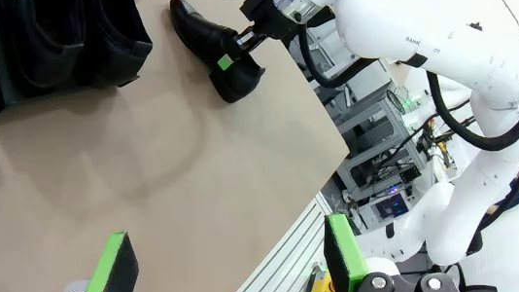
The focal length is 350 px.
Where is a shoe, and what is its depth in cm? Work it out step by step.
Pixel: (210, 41)
Edge pixels: (197, 55), (232, 29)
Span in the image = √((232 - 197)² + (55 - 29)²) = 44 px
Physical span ≈ 9.4 cm
Distance from the camera = focal length × physical span / span in the image = 350 × 9.4 / 44 = 74.8 cm
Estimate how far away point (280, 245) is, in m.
0.854
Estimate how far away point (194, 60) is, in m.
0.735
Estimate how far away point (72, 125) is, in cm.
47.2
